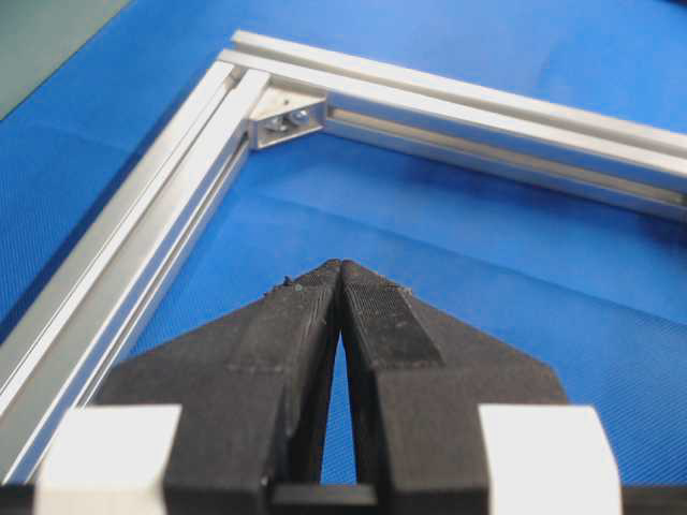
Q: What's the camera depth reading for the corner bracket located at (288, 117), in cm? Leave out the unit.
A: 32.1
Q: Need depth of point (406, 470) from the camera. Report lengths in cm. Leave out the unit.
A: 6.2
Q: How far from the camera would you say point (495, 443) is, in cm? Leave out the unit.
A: 6.4
